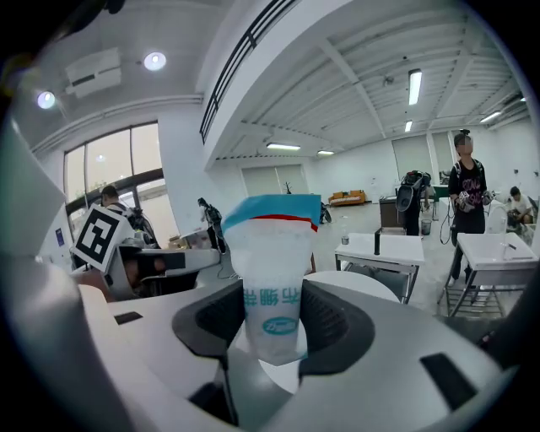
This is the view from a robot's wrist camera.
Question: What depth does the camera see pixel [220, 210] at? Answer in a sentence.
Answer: Seen from the camera, pixel [220, 210] lies at a depth of 3.98 meters.

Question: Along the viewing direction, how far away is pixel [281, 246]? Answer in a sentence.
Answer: The range from the camera to pixel [281, 246] is 0.09 meters.

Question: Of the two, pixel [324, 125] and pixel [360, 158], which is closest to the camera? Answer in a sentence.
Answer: Pixel [324, 125] and pixel [360, 158] differ in depth, and the closer of them is pixel [324, 125].

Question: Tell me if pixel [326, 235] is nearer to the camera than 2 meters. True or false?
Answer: False

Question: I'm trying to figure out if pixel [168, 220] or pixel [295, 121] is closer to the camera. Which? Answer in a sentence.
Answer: When pixel [168, 220] and pixel [295, 121] are compared by distance to the camera, the closer is pixel [295, 121].

